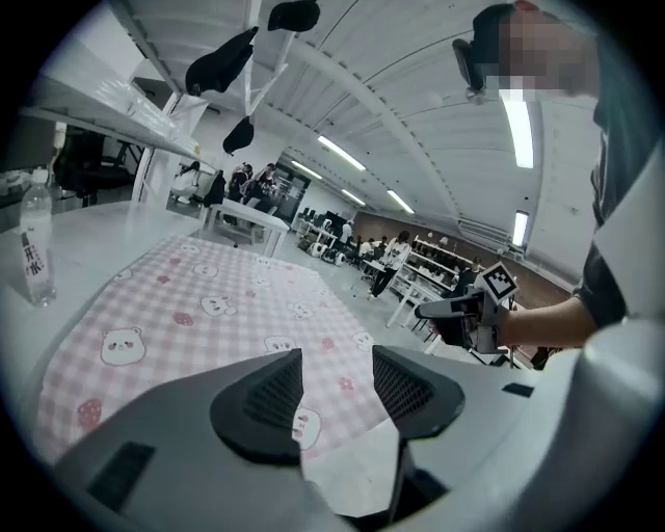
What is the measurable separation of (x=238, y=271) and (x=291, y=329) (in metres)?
0.277

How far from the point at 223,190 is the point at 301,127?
9.910 feet

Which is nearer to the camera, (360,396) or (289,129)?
(360,396)

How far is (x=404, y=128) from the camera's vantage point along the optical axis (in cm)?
169.8

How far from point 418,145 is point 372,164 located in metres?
1.404

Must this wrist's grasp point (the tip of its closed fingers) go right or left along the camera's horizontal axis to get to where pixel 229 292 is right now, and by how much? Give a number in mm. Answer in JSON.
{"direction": "left", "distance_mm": 282}

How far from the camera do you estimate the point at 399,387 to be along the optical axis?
65mm

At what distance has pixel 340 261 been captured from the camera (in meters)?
4.089

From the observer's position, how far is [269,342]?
29.6 centimetres

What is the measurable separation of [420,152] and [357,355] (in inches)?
115.37

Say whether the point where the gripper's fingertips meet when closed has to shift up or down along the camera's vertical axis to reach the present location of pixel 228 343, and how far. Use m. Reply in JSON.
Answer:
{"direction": "down", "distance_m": 0.082}

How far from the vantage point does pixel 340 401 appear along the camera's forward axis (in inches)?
9.39

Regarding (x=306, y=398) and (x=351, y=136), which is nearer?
(x=306, y=398)

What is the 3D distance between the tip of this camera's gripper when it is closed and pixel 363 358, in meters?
0.332

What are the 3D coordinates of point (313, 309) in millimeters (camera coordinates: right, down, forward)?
(-68, 131, 500)

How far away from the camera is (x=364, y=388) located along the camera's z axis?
290 mm

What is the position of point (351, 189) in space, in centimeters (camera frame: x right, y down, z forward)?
(54.4, -249.2, 462.5)

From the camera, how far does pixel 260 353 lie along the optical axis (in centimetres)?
25.8

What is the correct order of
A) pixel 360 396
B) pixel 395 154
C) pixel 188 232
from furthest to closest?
1. pixel 395 154
2. pixel 188 232
3. pixel 360 396

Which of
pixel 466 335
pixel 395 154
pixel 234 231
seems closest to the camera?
pixel 466 335

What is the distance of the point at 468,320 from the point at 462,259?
4.211m

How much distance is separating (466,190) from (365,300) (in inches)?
111.49

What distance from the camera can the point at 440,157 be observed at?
1.933m

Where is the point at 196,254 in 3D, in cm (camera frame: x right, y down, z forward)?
(-45.5, -4.9, 42.5)

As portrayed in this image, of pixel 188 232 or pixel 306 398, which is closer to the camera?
pixel 306 398

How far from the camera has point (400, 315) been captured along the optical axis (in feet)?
9.166

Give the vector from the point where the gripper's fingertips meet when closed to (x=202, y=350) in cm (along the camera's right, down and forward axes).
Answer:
(-22.4, 8.1, 8.6)
